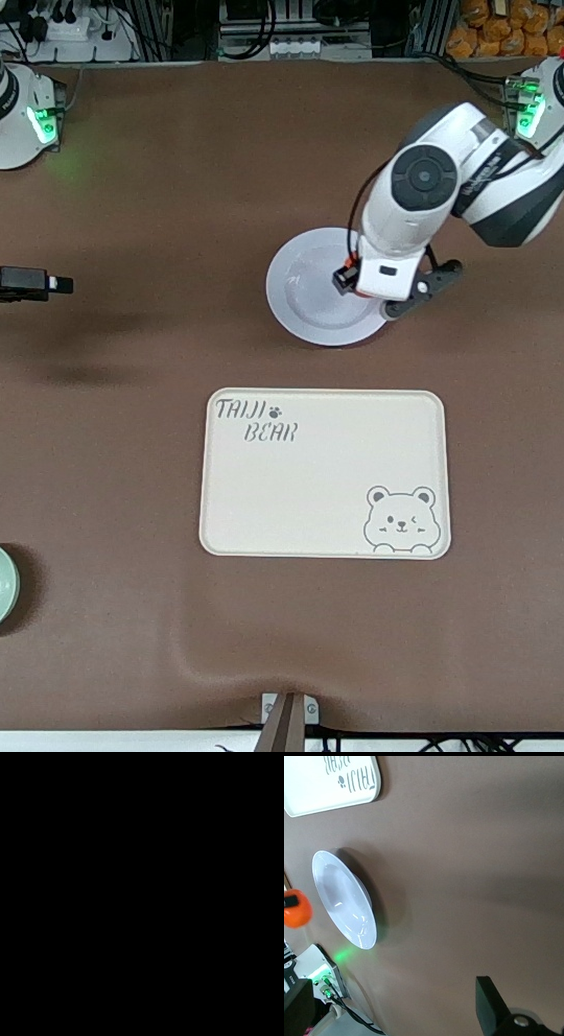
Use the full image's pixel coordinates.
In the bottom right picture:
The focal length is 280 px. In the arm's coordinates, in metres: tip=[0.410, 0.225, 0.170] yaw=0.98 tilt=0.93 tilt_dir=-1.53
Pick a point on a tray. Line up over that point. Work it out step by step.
Tray: pixel (312, 759)
Where the gripper would land: (532, 872)
Error right in the picture ≈ -0.403 m
Error up in the picture ≈ 0.048 m
Picture right, in the arm's axes = (cos(yaw), sin(yaw)) = (cos(0.98), sin(0.98)) = (0.557, 0.830)
Picture up, in the arm's axes = (-sin(yaw), cos(yaw)) = (-0.830, 0.557)
Move = error right · picture right + error up · picture up = -0.403 · (0.557, 0.830) + 0.048 · (-0.830, 0.557) = (-0.264, -0.308) m
Goal = tip + move = (0.410, 0.225) + (-0.264, -0.308) = (0.146, -0.083) m
Distance to move = √((-0.264)² + (-0.308)²) = 0.406 m
Lined up to begin with (within 0.02 m)? 0.406 ≥ 0.02, so no
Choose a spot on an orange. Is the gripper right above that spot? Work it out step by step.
Orange: pixel (294, 909)
Where the gripper would land: (532, 872)
Error right in the picture ≈ -0.366 m
Error up in the picture ≈ -0.199 m
Picture right, in the arm's axes = (cos(yaw), sin(yaw)) = (cos(0.98), sin(0.98)) = (0.557, 0.830)
Picture up, in the arm's axes = (-sin(yaw), cos(yaw)) = (-0.830, 0.557)
Move = error right · picture right + error up · picture up = -0.366 · (0.557, 0.830) + (-0.199) · (-0.830, 0.557) = (-0.039, -0.415) m
Goal = tip + move = (0.410, 0.225) + (-0.039, -0.415) = (0.371, -0.190) m
Distance to move = √((-0.039)² + (-0.415)²) = 0.417 m
Lined up (within 0.02 m)? 0.417 ≥ 0.02, so no
